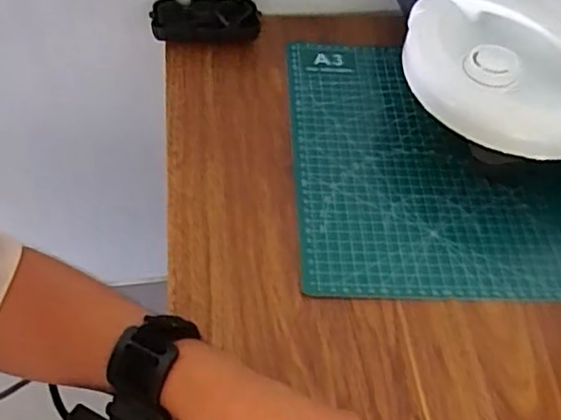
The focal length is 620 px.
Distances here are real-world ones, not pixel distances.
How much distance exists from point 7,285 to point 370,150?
34.2 centimetres

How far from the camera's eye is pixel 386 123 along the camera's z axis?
60.3cm

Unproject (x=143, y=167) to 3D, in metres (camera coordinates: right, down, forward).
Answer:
(-0.182, -0.057, 0.810)

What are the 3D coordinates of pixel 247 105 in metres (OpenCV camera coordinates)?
(-0.033, -0.104, 0.610)

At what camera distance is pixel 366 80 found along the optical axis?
25.07 inches

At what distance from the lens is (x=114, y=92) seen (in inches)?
28.63

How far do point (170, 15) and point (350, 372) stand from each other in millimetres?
424

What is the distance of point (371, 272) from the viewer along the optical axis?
49.8 cm

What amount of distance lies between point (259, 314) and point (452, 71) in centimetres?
25.4

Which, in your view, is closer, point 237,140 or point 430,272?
point 430,272

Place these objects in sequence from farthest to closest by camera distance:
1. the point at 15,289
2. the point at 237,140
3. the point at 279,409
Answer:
the point at 237,140 > the point at 15,289 > the point at 279,409

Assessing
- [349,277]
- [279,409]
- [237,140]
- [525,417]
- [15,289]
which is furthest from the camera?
[237,140]

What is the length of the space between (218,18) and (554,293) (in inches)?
16.84

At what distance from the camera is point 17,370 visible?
1.283 feet

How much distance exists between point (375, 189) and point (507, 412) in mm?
207

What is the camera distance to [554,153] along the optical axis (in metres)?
0.49

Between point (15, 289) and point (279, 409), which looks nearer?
point (279, 409)

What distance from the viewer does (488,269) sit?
1.679 feet

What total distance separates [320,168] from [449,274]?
0.478 feet

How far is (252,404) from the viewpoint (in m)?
0.32

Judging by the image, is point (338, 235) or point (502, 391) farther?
point (338, 235)

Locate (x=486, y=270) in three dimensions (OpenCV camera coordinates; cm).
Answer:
(16.7, 4.9, 51.0)

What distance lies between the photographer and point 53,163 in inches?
31.83
